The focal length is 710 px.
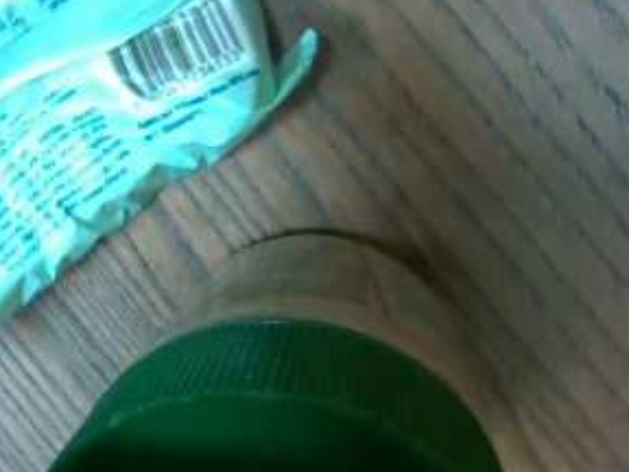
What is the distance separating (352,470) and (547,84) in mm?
102

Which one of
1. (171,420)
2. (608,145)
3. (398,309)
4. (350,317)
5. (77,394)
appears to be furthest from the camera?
(77,394)

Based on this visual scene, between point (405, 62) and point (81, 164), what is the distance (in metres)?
0.070

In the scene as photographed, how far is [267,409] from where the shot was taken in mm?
76

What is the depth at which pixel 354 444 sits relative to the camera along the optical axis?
0.076 metres

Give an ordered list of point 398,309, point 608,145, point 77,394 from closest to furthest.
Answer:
point 398,309 < point 608,145 < point 77,394

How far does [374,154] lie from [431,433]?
0.278 feet

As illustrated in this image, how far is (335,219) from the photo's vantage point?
158mm

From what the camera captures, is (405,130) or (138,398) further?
(405,130)

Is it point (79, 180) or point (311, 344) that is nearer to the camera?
point (311, 344)

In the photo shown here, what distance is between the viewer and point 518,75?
0.149m

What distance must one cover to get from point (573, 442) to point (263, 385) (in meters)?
0.113

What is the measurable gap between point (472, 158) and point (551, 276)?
31mm

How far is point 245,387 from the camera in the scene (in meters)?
0.077

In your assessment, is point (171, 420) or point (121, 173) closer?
point (171, 420)

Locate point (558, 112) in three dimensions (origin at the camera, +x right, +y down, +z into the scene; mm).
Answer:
(51, -26, 150)

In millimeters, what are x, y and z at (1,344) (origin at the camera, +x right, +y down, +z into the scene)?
(-78, 27, 171)

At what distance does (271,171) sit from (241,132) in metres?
0.020

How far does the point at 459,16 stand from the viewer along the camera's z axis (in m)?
0.148

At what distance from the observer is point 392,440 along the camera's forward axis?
0.249 feet

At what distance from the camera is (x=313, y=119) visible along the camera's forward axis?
0.507 ft

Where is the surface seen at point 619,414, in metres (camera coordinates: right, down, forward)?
(0.069, 0.041, 0.162)

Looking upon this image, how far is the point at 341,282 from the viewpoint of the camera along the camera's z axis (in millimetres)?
122
